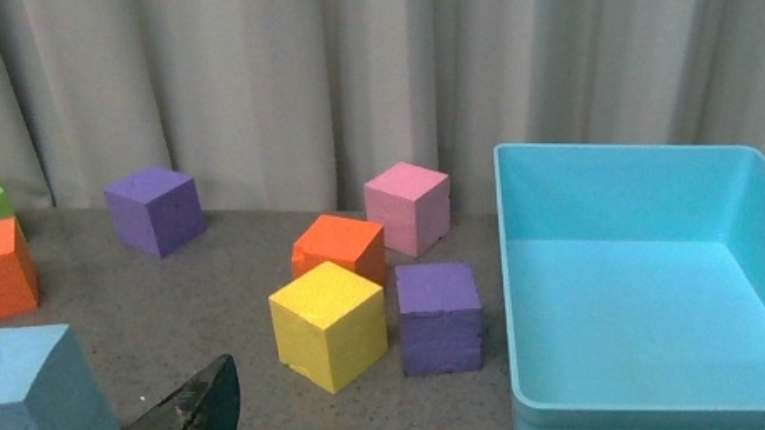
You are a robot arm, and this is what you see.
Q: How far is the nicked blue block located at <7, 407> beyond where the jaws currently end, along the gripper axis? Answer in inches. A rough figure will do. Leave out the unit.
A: 6
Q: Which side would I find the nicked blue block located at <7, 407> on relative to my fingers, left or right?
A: left
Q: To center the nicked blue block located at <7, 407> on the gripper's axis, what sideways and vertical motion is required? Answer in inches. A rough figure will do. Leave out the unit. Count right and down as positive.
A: [-8, 6]
